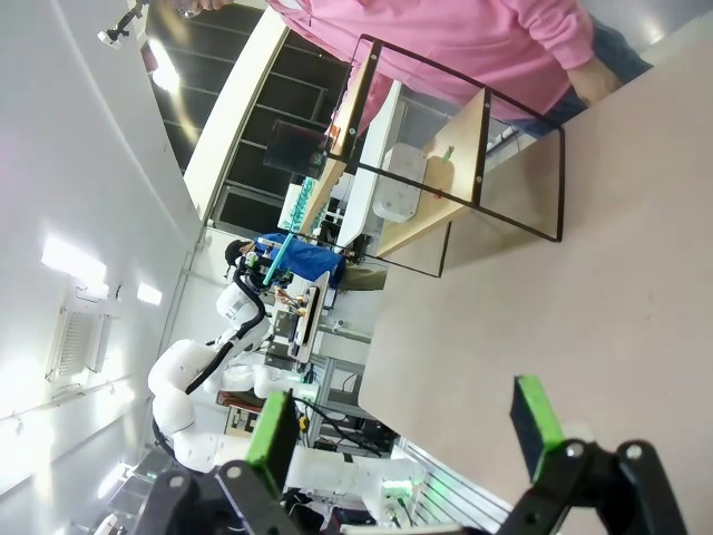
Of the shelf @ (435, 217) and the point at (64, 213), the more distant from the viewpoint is the point at (64, 213).
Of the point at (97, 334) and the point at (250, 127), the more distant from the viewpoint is the point at (250, 127).
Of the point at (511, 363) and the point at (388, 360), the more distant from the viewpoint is the point at (388, 360).
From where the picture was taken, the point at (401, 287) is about 45.5 inches away.
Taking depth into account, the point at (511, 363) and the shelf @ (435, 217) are 9.8 inches apart.
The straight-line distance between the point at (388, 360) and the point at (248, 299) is 16.5 inches.
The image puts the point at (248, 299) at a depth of 43.7 inches.
